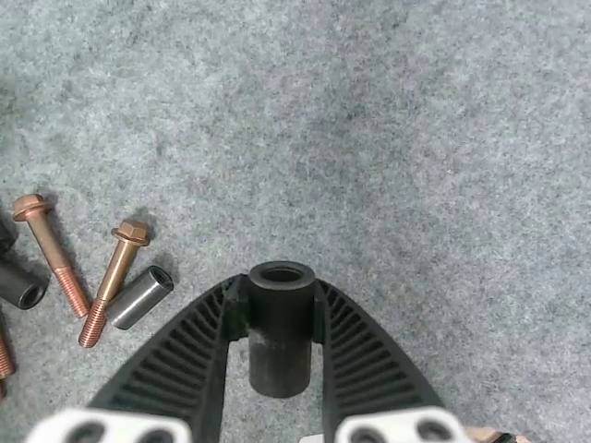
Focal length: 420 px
### how much behind the black sleeve at (280, 333) is pixel (138, 195)
Answer in centimeters. Answer in JSON.
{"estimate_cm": 11.5}

### Need the closer of pixel (139, 155) and pixel (219, 329) to the camera. Answer in JSON.
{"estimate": "pixel (219, 329)"}

### Is pixel (45, 88) more remote from the camera than pixel (542, 353)? Answer in JSON.
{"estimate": true}

### I'd like to know the distance between the black sleeve at (280, 333) and pixel (542, 353). Answer in centimeters. Answer in JSON.
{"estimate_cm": 14.9}

